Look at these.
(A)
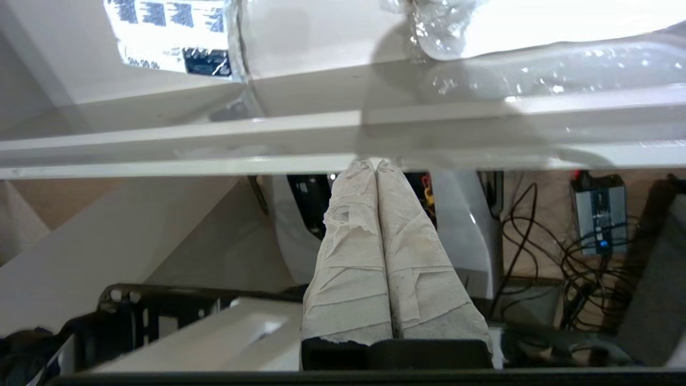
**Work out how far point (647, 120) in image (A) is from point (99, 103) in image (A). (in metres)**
About 0.760 meters.

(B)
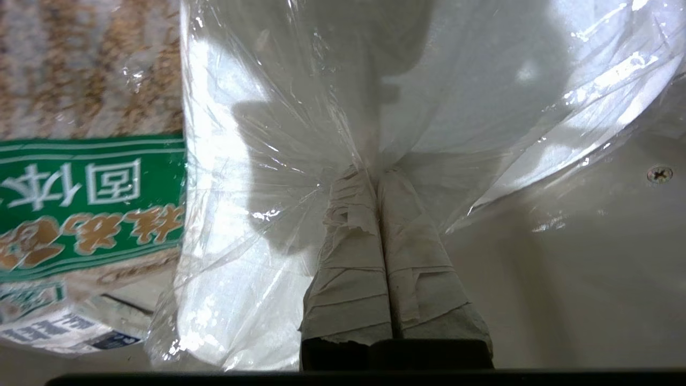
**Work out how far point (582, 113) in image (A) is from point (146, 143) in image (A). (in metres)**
I'd say 0.436 meters.

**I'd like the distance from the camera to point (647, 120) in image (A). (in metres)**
0.252 meters or so.

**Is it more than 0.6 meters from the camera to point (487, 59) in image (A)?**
No.

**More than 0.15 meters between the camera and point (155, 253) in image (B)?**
Yes.

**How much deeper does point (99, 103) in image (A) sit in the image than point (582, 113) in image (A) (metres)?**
By about 0.336 meters.

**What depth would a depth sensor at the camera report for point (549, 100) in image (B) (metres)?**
It's about 0.139 meters away.

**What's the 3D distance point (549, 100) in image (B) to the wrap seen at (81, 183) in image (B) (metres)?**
About 0.197 meters.

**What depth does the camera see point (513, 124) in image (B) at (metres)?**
It's roughly 0.144 meters from the lens.

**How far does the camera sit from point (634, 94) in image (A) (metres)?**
Roughly 0.265 meters.

